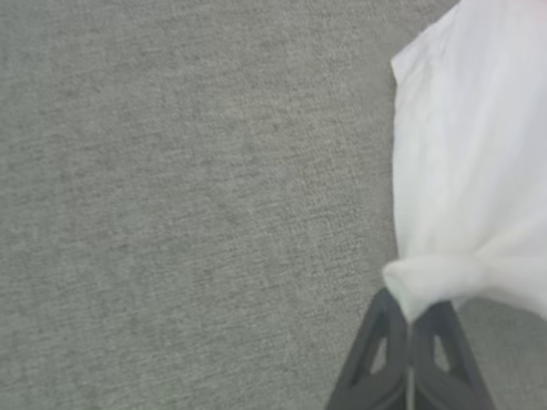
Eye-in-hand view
Q1. how much further back is the surface at <375, 159> compared to the surface at <515, 132>
A1. 0.040 meters

Q2. i need the depth for the surface at <504, 79>
A2. 0.149 meters

Q3. The surface at <350, 55> — depth?
A3. 0.194 meters

Q4. What is the distance between the camera and the surface at <406, 41>?
A4. 0.194 meters

Q5. How far is the surface at <13, 162> from me, looking through this camera?
A5. 0.195 meters

Q6. What's the range from the camera to the surface at <354, 28>?
A6. 0.200 meters

Q7. In the actual world, the surface at <354, 28> is how far from the surface at <515, 132>?
A7. 0.083 meters

